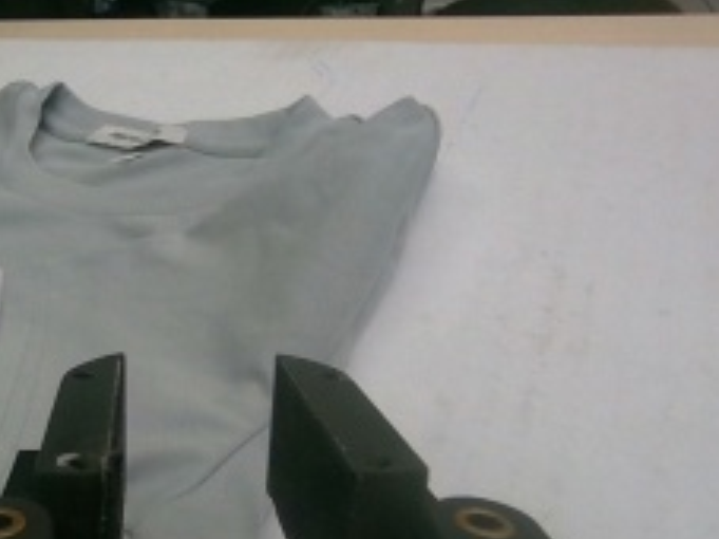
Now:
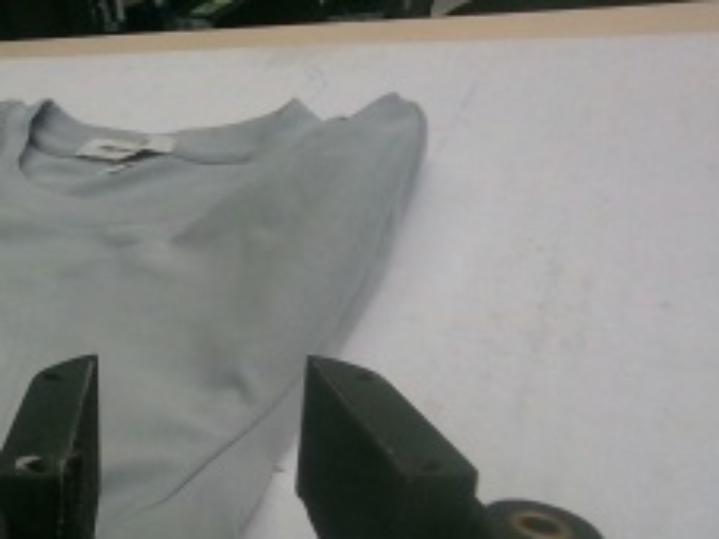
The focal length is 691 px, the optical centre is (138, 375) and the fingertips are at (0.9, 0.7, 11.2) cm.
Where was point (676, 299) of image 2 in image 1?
[674, 307]
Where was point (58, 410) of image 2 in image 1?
[93, 408]
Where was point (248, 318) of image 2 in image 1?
[267, 313]
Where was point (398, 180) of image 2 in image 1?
[413, 183]
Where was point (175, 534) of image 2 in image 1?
[204, 521]
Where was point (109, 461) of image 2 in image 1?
[135, 450]
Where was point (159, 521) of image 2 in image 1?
[189, 509]
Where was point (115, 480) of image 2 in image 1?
[143, 469]
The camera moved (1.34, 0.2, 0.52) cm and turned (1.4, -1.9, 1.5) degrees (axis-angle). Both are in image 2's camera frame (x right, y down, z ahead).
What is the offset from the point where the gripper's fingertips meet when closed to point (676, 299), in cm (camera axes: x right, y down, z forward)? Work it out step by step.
In image 1: (674, 307)
Lens distortion: small
Corrected for the turn = (674, 307) rotated by (-1.4, 1.9, -1.5) degrees = (709, 308)
Shift in x = 709 - 676 = 33 px
Pixels from centre = 709 - 138 = 571 px
Depth = (focal length · move right - pixels from centre · move ahead) / shift = (691 · 1.34 - 571 · 0.52) / 33 = (925.94 - 296.92) / 33 = 629.02 / 33 = 19.1 cm
Right of the camera = (x - centre x) · depth / focal length = (676 - 138) · 19.1 / 691 = 14.9 cm
Down from the camera = (y - centre y) · depth / focal length = (299 - 375) · 19.1 / 691 = -2.1 cm
Offset = (right, down, depth) - fingertips = (14.9, -2.1, 19.1) - (0.9, 0.7, 11.2) = (14.0, -2.8, 7.9) cm
Is that point where the fingertips would close? no
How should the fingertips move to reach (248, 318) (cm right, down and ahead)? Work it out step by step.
In image 1: (267, 313)
Lens distortion: small
Corrected for the turn = (267, 313) rotated by (-1.4, 1.9, -1.5) degrees = (289, 326)
Shift in x = 289 - 248 = 41 px
Pixels from centre = 289 - 138 = 151 px
Depth = (focal length · move right - pixels from centre · move ahead) / shift = (691 · 1.34 - 151 · 0.52) / 41 = (925.94 - 78.52) / 41 = 847.42 / 41 = 20.7 cm
Right of the camera = (x - centre x) · depth / focal length = (248 - 138) · 20.7 / 691 = 3.3 cm
Down from the camera = (y - centre y) · depth / focal length = (318 - 375) · 20.7 / 691 = -1.7 cm
Offset = (right, down, depth) - fingertips = (3.3, -1.7, 20.7) - (0.9, 0.7, 11.2) = (2.4, -2.4, 9.5) cm
Is that point where the fingertips would close? no
